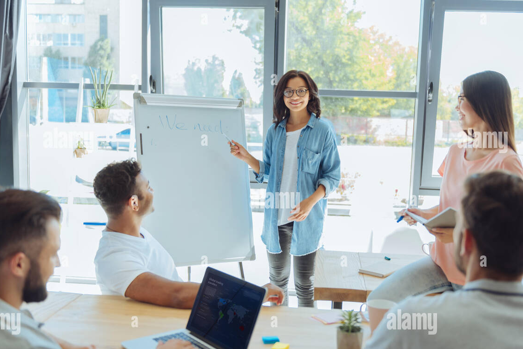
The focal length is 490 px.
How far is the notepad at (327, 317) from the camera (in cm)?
163.5
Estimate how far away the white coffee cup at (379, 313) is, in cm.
139.1
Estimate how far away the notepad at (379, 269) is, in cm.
236.5
